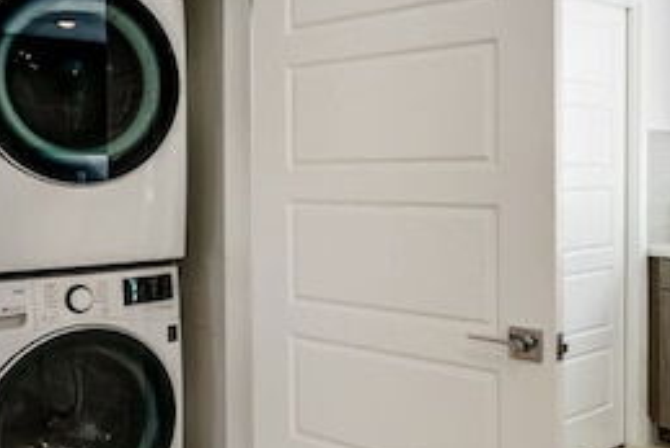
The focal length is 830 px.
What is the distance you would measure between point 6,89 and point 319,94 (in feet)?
2.70

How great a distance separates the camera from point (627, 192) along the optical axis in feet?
13.0

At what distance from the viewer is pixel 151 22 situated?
2440 mm

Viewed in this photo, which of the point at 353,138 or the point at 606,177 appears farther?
the point at 606,177

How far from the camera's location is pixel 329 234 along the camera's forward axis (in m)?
2.13

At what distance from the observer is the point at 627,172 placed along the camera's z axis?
3953mm

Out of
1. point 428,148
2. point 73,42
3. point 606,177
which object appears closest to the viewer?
point 428,148

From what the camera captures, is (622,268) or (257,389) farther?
(622,268)

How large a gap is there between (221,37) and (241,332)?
0.97 meters

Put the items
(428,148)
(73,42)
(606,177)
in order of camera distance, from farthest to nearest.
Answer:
(606,177)
(73,42)
(428,148)

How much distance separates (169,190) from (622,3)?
2420 mm

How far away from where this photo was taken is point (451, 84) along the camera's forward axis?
1883 millimetres

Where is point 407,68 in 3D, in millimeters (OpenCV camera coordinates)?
(162, -359, 1957)

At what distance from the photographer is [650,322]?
13.3 ft

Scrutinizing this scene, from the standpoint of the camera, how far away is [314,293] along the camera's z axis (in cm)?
217

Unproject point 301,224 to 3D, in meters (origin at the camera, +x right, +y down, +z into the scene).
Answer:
(-0.10, 0.00, 2.19)

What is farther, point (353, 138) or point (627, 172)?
point (627, 172)

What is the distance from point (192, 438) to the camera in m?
2.89

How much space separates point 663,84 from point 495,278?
271 cm

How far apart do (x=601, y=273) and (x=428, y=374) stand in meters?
2.17

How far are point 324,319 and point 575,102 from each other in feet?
6.64

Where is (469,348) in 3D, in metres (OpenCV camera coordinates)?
(0.29, 0.28, 1.87)

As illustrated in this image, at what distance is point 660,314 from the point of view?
3.96 metres
